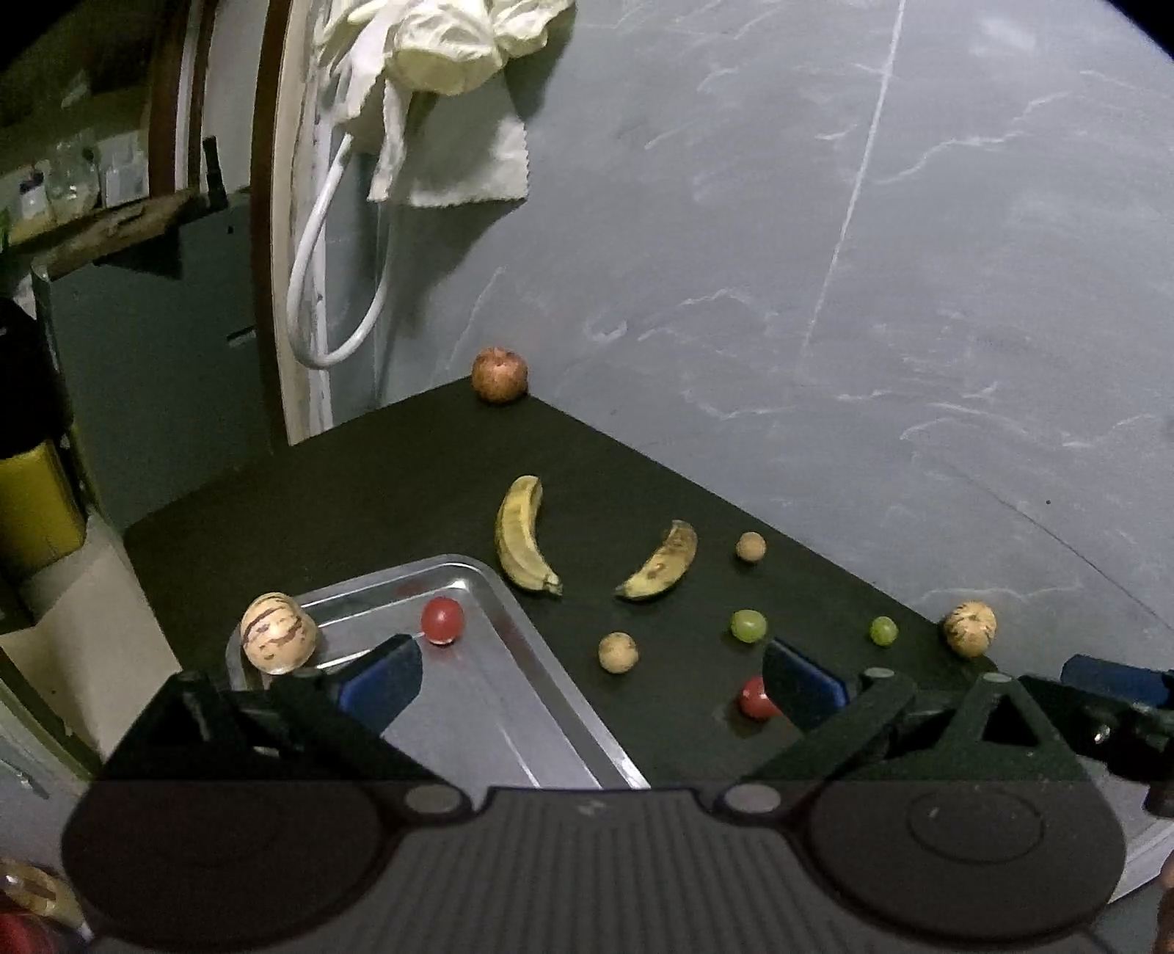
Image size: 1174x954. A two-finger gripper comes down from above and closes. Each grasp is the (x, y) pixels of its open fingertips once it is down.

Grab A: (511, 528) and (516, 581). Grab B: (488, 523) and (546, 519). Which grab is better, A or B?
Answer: B

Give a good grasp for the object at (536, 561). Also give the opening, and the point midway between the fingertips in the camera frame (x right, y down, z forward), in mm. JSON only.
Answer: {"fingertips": [[481, 545], [544, 545]], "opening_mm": 51, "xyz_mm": [-66, 31, 433]}

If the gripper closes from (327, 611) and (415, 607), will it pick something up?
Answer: No

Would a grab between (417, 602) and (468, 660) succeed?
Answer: Yes

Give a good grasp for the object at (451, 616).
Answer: [[408, 630], [479, 630]]

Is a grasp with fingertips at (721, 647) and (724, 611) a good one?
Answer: No

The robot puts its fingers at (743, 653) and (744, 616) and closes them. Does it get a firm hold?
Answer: Yes

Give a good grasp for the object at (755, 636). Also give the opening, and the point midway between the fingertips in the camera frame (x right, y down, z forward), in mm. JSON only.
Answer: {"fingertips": [[719, 623], [768, 644]], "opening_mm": 42, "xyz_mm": [116, 100, 407]}

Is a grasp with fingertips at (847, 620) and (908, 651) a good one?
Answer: Yes

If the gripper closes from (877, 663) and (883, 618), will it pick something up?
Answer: Yes

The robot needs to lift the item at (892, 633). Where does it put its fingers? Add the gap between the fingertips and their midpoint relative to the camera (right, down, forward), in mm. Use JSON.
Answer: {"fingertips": [[850, 629], [905, 646]], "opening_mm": 61, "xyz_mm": [251, 117, 427]}

